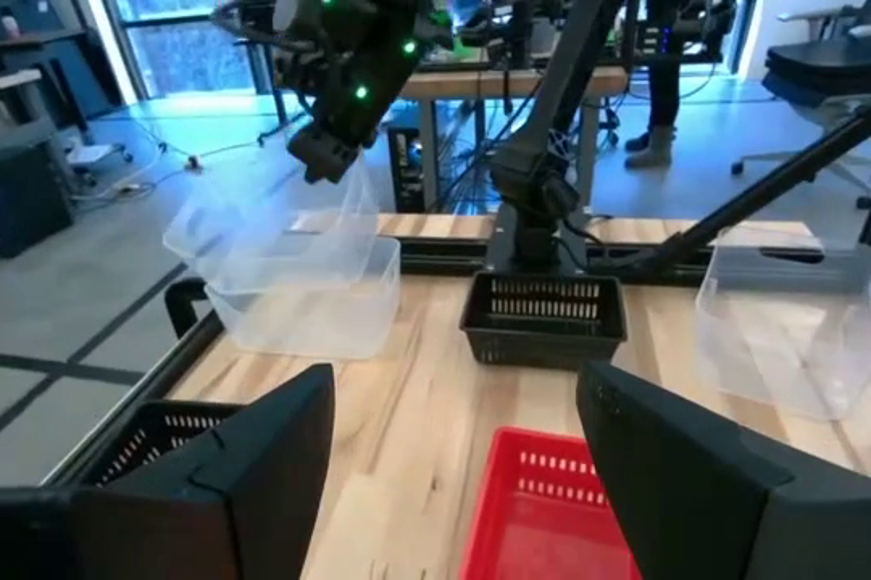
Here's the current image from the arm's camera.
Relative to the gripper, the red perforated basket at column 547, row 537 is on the right.
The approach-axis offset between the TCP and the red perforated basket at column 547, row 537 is 8 inches.
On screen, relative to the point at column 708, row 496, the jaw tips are higher.
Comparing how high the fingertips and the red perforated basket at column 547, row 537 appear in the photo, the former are higher.
